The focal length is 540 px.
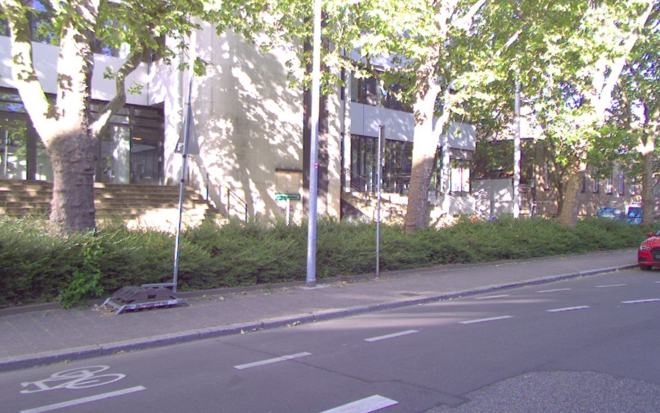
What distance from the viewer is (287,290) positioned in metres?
9.83

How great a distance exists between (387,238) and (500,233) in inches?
219

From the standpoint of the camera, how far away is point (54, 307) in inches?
292

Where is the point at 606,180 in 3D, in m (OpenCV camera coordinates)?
(29.32, -2.68, 59.68)

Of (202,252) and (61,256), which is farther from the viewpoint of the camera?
(202,252)

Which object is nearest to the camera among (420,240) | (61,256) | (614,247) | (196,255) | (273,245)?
(61,256)

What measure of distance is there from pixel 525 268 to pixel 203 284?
29.1 feet

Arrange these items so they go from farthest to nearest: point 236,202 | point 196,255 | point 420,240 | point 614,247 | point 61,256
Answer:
1. point 614,247
2. point 236,202
3. point 420,240
4. point 196,255
5. point 61,256

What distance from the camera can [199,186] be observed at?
1894 centimetres

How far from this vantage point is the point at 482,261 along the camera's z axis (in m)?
14.9

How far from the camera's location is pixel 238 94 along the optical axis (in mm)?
19081

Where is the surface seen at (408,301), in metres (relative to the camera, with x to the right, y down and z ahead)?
(1.36, 1.61, 9.65)

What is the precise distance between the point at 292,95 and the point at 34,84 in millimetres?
12856

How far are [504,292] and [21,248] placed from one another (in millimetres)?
8591

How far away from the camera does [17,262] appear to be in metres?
7.22

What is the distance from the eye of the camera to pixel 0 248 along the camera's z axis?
7.10m

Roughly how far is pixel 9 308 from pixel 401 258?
8.28m

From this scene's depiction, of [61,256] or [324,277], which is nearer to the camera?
[61,256]

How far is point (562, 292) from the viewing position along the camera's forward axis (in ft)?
35.6

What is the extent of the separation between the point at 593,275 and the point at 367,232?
5.90 meters

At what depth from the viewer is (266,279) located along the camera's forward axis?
33.7 ft

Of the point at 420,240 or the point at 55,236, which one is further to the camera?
the point at 420,240

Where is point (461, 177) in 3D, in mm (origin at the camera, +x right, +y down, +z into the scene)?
(8857, -1870, 37410)
